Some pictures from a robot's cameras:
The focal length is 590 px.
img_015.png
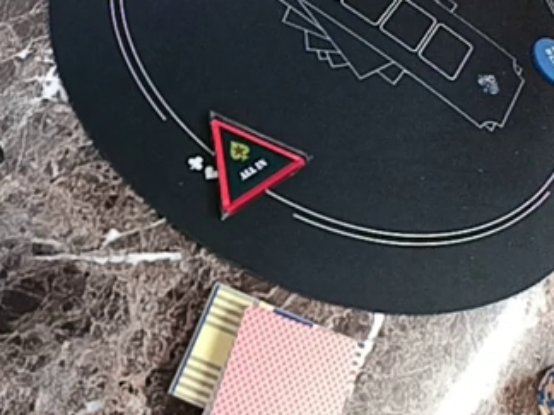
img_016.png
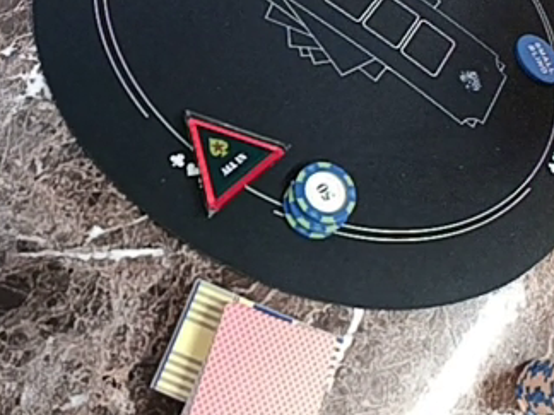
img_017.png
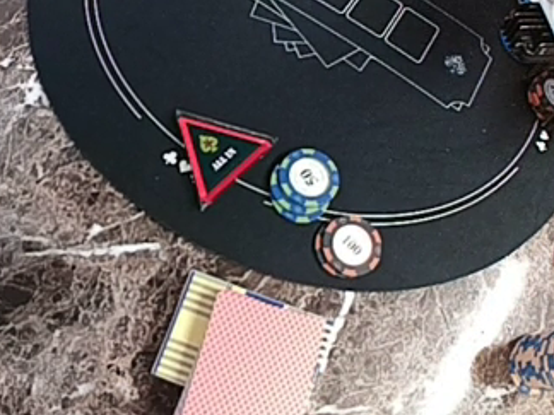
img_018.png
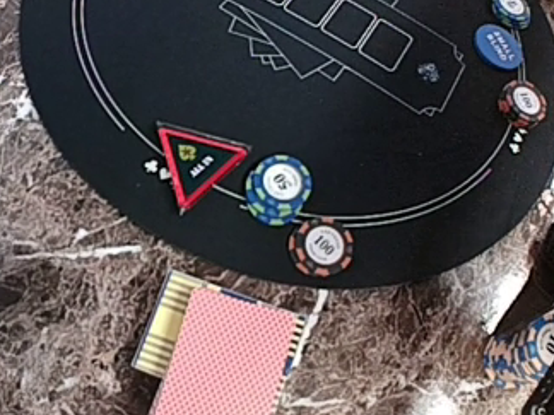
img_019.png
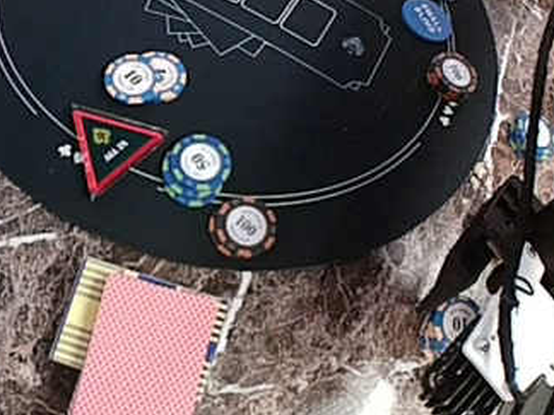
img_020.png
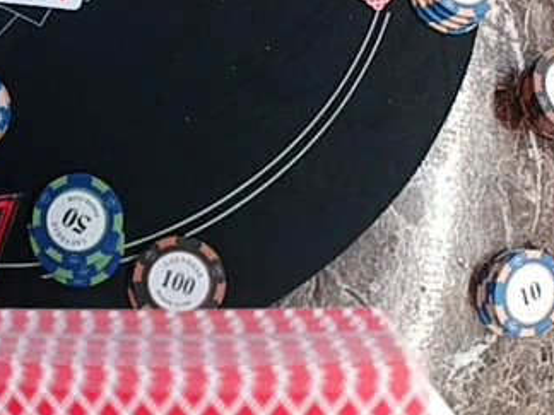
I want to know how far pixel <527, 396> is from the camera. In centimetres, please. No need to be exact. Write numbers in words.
twenty-seven centimetres

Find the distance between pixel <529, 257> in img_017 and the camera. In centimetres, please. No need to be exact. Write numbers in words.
forty-one centimetres

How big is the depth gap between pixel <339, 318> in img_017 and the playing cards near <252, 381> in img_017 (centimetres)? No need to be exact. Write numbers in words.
six centimetres

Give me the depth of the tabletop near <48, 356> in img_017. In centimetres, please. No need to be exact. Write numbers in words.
thirty-two centimetres

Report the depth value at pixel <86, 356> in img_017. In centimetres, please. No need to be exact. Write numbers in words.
thirty-three centimetres

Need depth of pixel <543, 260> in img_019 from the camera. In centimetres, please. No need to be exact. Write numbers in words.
twenty-nine centimetres

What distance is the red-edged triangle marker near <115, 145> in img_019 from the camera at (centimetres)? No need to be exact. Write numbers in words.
thirty-eight centimetres

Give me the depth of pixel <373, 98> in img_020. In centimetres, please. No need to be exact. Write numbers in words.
twenty-six centimetres

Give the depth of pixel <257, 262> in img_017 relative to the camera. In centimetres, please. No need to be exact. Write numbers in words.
thirty-six centimetres

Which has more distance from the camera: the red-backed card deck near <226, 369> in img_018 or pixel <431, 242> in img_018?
pixel <431, 242> in img_018

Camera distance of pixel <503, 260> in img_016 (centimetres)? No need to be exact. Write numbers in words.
thirty-nine centimetres

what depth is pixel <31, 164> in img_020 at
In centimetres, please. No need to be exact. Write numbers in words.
twenty-five centimetres

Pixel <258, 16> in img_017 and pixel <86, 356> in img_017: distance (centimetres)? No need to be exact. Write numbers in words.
twenty-seven centimetres

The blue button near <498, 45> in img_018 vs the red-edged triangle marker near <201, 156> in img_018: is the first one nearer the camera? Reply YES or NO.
NO

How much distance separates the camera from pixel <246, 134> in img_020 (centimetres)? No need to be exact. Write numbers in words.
twenty-six centimetres

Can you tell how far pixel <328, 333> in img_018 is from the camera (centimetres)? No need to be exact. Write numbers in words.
thirty-eight centimetres

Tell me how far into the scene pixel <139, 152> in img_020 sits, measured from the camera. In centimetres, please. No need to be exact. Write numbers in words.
twenty-five centimetres

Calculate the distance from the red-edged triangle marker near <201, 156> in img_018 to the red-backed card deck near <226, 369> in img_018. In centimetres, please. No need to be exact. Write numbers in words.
fifteen centimetres

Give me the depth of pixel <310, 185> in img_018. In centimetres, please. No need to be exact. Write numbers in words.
forty-one centimetres

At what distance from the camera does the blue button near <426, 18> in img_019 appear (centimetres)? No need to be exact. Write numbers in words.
forty-nine centimetres

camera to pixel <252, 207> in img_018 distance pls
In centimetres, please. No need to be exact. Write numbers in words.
thirty-nine centimetres

